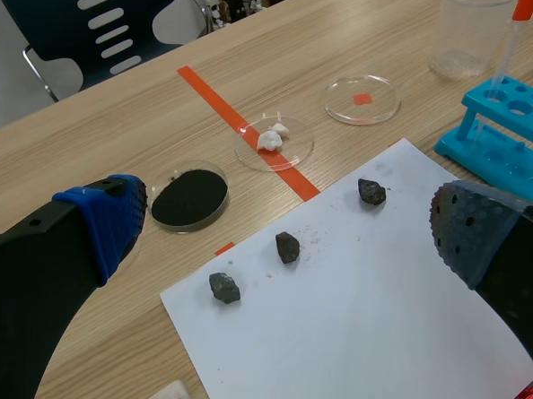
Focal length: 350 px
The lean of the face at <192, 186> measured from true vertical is 87°.
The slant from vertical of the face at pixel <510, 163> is 88°.
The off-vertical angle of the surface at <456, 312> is 90°.
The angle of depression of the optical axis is 53°.
